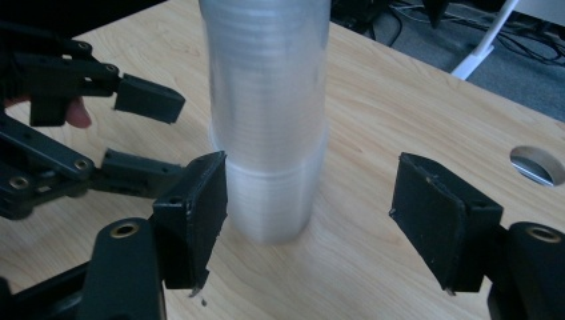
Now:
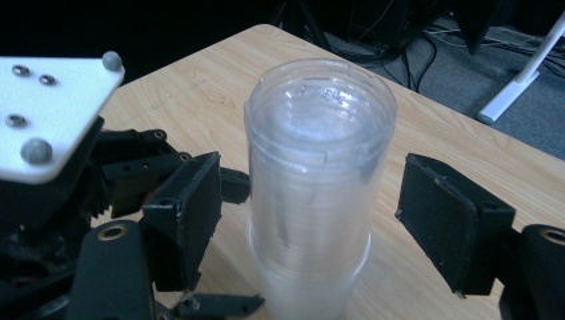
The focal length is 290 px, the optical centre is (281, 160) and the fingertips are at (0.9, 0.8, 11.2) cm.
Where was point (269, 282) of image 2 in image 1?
[231, 176]
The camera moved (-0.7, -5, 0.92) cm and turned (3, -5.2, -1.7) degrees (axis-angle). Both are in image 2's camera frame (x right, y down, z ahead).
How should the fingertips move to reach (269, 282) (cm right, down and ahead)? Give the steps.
Same point in image 1: (231, 176)
Lens distortion: small
With the camera's turn undone = (231, 176) rotated by (-3, 5.2, 1.7) degrees = (257, 190)
Disparity in y = 190 - 282 = -92 px
Pixels from centre = 190 - 160 = 30 px
Depth = (focal length * move down - pixels from centre * move ahead) / disparity = (290 * (-5) - 30 * 0.92) / (-92) = (-1450 - 27.6) / (-92) = -1477.6 / (-92) = 16.1 cm
Right of the camera = (x - centre x) * depth / focal length = (269 - 281) * 16.1 / 290 = -0.7 cm
Down from the camera = (y - centre y) * depth / focal length = (282 - 160) * 16.1 / 290 = 6.8 cm
Offset = (right, down, depth) - fingertips = (-0.7, 6.8, 16.1) - (0.9, 0.8, 11.2) = (-1.6, 6.0, 4.9) cm
Between the fingers? no
